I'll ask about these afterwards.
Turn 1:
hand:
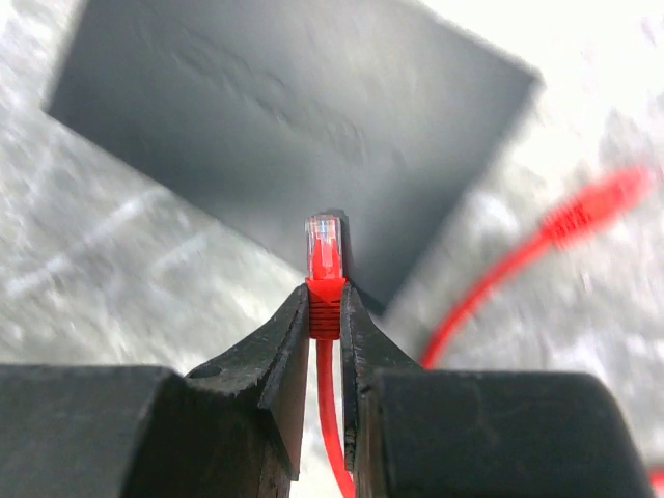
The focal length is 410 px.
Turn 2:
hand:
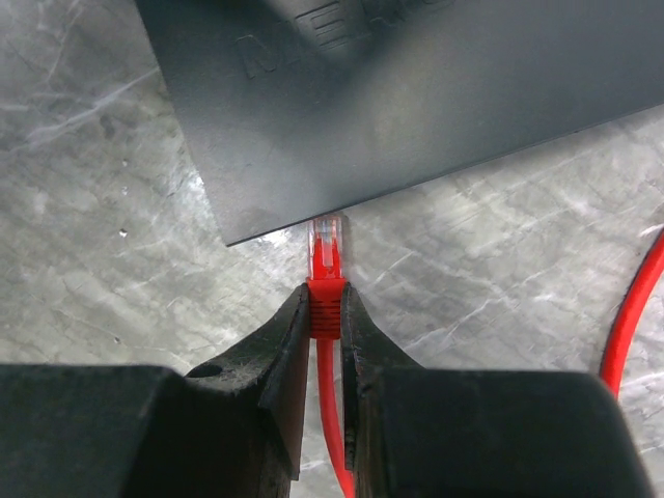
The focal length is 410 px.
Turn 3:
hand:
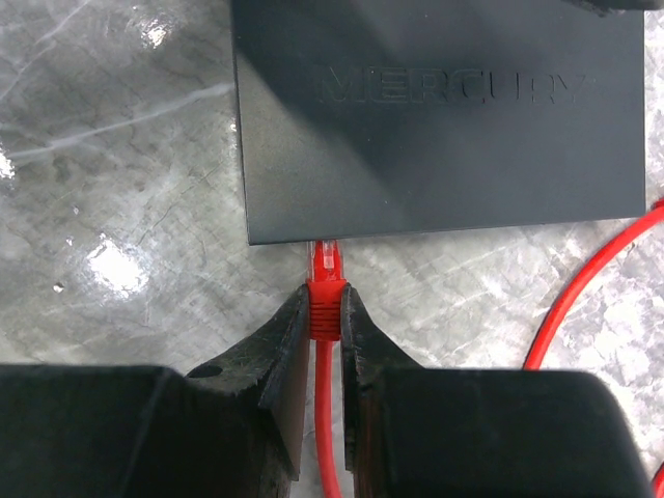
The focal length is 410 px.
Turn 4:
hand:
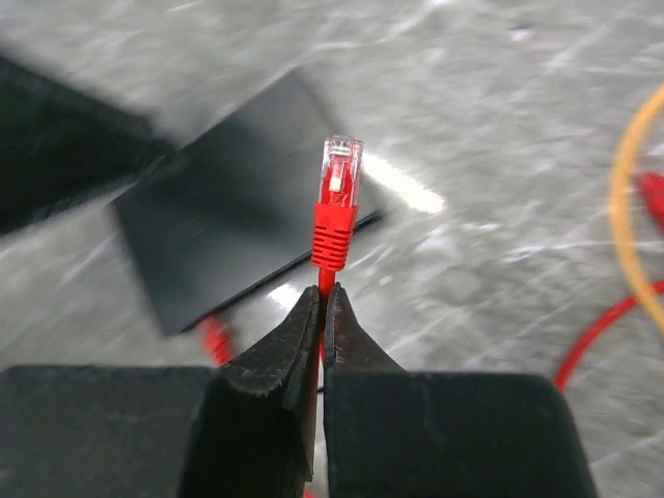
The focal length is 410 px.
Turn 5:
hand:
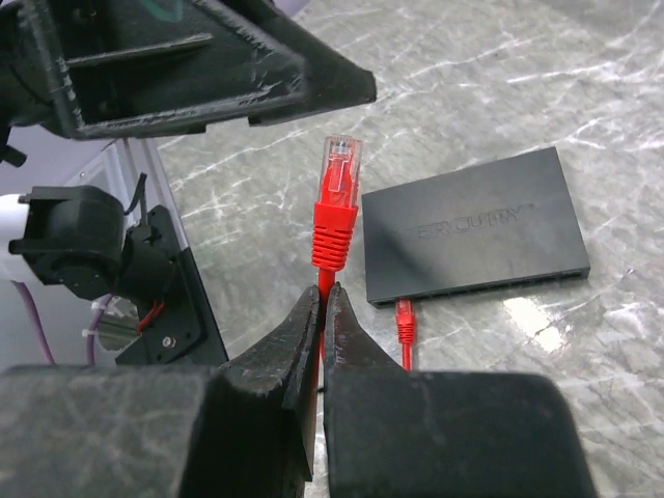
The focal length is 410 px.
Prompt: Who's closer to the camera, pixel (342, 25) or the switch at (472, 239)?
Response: the switch at (472, 239)

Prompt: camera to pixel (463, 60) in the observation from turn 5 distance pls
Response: roughly 16.0 inches

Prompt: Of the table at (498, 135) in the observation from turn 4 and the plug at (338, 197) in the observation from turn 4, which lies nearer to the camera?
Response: the plug

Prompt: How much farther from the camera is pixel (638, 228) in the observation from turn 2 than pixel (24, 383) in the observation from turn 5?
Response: 4.3 inches

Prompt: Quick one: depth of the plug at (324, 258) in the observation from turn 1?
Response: roughly 5.6 inches

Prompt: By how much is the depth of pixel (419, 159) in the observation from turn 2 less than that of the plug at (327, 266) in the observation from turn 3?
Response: 0.9 inches

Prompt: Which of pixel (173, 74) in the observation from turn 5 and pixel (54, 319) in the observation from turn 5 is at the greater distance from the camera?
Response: pixel (54, 319) in the observation from turn 5

